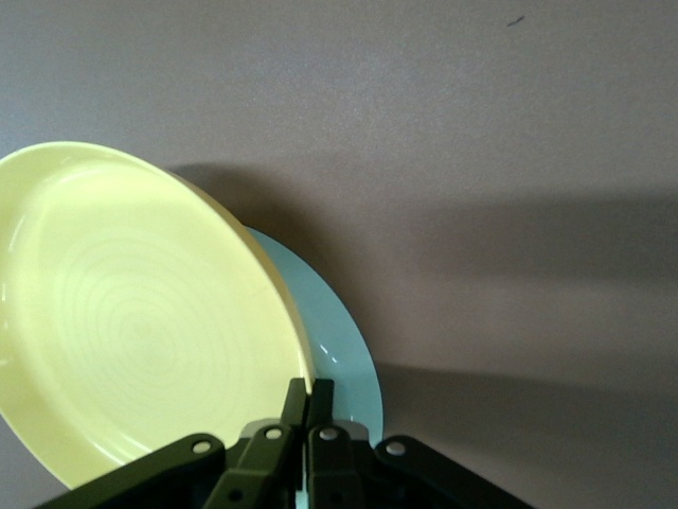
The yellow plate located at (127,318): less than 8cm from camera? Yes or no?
no
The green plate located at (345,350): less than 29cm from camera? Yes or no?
yes
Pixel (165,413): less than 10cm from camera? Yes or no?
no
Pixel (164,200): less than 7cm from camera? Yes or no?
no
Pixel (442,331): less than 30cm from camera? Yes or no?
yes
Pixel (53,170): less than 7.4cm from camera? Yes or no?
no
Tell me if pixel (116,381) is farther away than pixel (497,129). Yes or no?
yes
